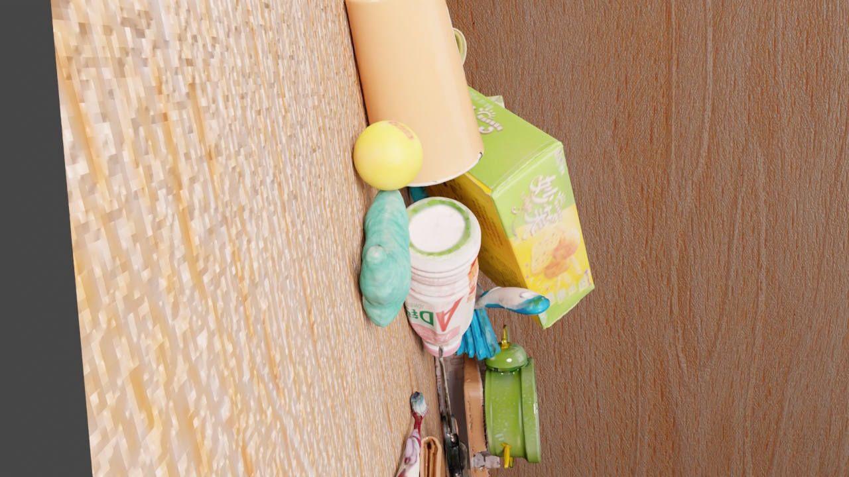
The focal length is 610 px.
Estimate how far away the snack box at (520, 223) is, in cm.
56.0
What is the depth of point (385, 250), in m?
0.345
